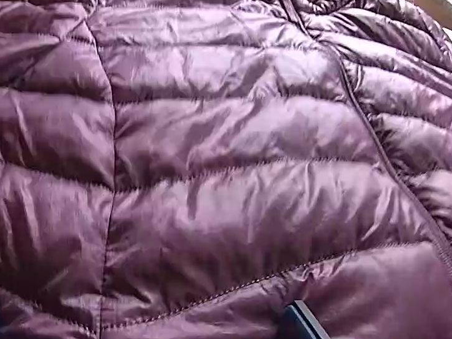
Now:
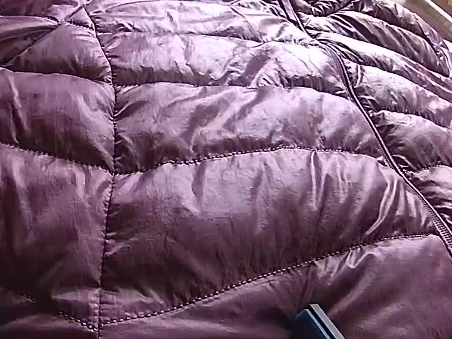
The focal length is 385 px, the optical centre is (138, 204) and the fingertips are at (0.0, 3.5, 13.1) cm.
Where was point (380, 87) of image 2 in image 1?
[379, 90]
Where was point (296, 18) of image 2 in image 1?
[297, 19]
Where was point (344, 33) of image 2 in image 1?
[345, 32]
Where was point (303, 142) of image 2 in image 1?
[297, 154]
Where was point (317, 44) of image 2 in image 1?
[318, 47]
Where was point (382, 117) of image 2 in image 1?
[381, 121]
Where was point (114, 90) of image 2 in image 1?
[114, 110]
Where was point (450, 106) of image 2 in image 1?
out of view
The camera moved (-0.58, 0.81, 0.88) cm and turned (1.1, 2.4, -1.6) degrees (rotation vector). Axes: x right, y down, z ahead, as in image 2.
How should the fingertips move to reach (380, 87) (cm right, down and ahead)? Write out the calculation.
In image 1: (379, 90)
Lens distortion: significant, but it mostly cancels in the depth
With the camera's turn undone = (379, 90) rotated by (-1.1, -2.4, 1.6) degrees = (359, 107)
Parallax in x = 359 - 380 = -21 px
Pixels from centre = 359 - 138 = 221 px
Depth = (focal length * move right - pixels from centre * move ahead) / parallax = (385 * (-0.58) - 221 * 0.88) / (-21) = (-223.3 - 194.48) / (-21) = -417.78 / (-21) = 19.9 cm
Right of the camera ~ 15.1 cm
Down from the camera ~ -7.3 cm
From the fingertips = (right, down, depth) - fingertips = (15.1, -7.3, 19.9) - (0.0, 3.5, 13.1) = (15.1, -10.8, 6.8) cm
Between the fingers? no
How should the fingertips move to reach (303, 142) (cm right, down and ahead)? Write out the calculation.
In image 1: (297, 154)
Lens distortion: significant, but it mostly cancels in the depth
With the camera's turn undone = (297, 154) rotated by (-1.1, -2.4, 1.6) degrees = (279, 166)
Parallax in x = 279 - 303 = -24 px
Pixels from centre = 279 - 138 = 141 px
Depth = (focal length * move right - pixels from centre * move ahead) / parallax = (385 * (-0.58) - 141 * 0.88) / (-24) = (-223.3 - 124.08) / (-24) = -347.38 / (-24) = 14.5 cm
Right of the camera ~ 6.7 cm
Down from the camera ~ -2.5 cm
From the fingertips = (right, down, depth) - fingertips = (6.7, -2.5, 14.5) - (0.0, 3.5, 13.1) = (6.7, -6.0, 1.4) cm
Between the fingers? no
